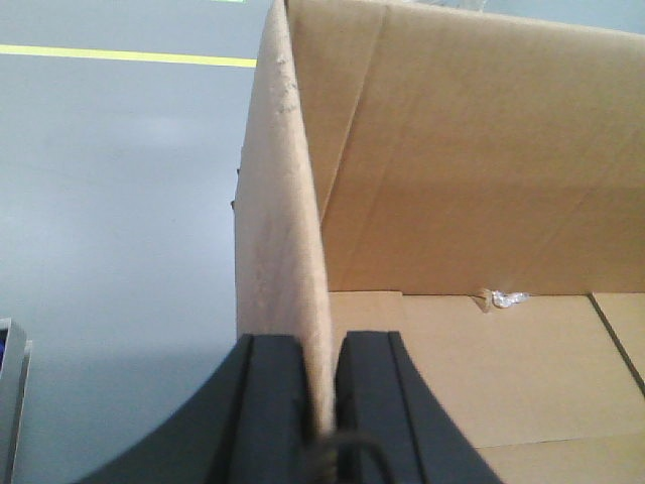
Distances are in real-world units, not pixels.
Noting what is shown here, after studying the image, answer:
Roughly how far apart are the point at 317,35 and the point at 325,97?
0.114ft

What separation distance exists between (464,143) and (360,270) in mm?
123

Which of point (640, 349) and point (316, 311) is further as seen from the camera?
point (640, 349)

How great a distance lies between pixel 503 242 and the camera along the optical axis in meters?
0.353

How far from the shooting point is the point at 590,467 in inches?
12.72

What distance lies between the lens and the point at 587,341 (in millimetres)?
397

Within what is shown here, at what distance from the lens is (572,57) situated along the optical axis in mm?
249

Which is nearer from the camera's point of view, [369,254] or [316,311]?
[316,311]

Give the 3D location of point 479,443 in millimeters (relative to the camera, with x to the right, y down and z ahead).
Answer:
(111, 146, 329)

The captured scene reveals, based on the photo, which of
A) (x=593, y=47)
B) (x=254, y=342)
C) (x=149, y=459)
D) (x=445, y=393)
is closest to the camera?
(x=149, y=459)

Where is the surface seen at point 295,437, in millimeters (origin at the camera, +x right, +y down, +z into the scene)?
(-2, 33, 77)

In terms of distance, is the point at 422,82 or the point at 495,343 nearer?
the point at 422,82

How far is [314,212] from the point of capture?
12.0 cm

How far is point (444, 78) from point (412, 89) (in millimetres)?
16

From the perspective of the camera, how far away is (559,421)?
341 mm

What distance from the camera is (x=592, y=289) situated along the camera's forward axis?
41.2 cm

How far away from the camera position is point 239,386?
0.086 metres

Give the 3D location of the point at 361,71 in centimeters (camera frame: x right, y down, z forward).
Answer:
(2.5, -7.1, 23.8)

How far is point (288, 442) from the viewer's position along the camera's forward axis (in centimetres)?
7.5

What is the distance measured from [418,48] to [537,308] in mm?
262

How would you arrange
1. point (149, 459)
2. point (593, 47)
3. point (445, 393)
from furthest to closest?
point (445, 393), point (593, 47), point (149, 459)

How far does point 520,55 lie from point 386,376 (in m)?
0.209
